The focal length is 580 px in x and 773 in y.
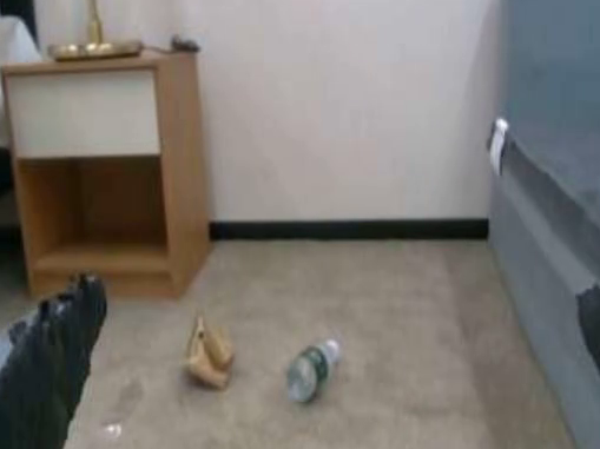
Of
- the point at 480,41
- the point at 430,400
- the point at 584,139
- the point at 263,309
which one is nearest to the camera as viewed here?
the point at 430,400

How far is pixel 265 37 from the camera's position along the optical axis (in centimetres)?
169.3

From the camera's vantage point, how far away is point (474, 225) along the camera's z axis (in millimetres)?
1698

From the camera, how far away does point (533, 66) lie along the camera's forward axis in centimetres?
147.0

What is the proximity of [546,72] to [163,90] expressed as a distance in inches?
37.06

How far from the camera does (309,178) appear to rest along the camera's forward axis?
1732 mm

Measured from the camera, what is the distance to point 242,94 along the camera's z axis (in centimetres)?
172.4

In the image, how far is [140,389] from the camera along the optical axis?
1.079m

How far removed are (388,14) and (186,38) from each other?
1.918 feet

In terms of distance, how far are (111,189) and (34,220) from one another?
0.271 metres

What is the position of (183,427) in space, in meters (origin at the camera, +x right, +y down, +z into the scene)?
(-0.204, 0.266, 0.971)

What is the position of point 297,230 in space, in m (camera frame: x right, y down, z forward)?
(-0.009, 0.018, 1.767)

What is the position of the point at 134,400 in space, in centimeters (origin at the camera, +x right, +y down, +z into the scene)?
(-31.0, 24.9, 104.8)

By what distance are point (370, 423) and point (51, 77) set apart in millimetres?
957

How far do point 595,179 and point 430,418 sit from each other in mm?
383

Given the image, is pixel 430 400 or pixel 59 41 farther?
pixel 59 41

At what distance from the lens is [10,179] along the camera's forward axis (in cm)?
157.0

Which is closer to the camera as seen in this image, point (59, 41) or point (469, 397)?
point (469, 397)

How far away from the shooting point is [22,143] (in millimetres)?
1395

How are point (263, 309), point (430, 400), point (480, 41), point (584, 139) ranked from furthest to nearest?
point (480, 41) → point (263, 309) → point (584, 139) → point (430, 400)

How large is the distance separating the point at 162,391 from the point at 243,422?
7.44 inches

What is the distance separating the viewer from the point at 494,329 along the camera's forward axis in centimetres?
123.1

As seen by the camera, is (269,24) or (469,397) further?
(269,24)
